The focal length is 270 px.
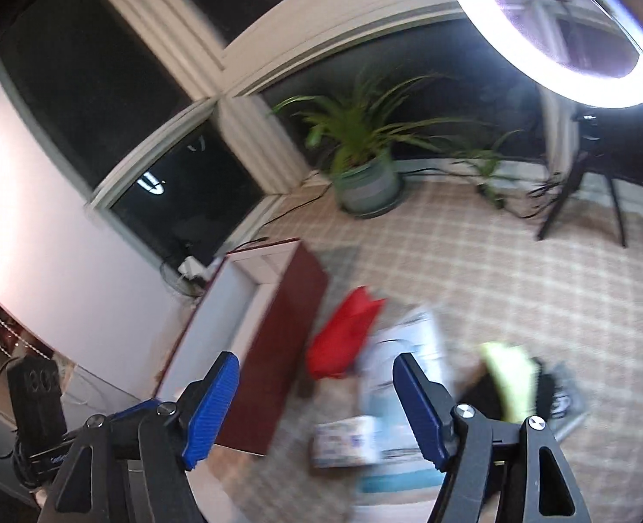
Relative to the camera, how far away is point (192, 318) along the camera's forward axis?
16.67 inches

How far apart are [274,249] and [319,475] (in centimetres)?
34.9

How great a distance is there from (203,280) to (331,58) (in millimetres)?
576

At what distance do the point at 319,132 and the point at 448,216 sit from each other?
26.3 cm

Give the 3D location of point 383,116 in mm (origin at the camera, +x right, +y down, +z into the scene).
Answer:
(117, -277, 446)

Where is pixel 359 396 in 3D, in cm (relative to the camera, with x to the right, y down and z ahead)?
(4.9, 16.7, 30.0)

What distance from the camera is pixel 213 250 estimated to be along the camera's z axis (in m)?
0.702

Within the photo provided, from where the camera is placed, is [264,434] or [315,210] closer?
[264,434]

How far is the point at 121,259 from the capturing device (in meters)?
0.466

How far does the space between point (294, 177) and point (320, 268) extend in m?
0.429

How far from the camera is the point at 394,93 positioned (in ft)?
1.378

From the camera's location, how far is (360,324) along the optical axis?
0.980ft

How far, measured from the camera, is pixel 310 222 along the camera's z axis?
62.7 centimetres

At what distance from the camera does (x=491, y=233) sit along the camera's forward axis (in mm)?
362

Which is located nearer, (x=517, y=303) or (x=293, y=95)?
(x=517, y=303)

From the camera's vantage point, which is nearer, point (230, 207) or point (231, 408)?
point (231, 408)

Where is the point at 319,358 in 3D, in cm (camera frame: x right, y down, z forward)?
(-0.2, 11.4, 30.2)

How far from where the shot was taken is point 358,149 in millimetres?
463

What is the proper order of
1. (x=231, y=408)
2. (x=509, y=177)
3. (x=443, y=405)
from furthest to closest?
(x=509, y=177) > (x=231, y=408) > (x=443, y=405)

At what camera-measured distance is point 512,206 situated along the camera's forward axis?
0.370 meters

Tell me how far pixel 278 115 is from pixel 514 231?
2.067 feet

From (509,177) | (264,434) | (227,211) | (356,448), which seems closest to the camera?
(356,448)

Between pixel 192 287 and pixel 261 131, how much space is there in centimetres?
45.3
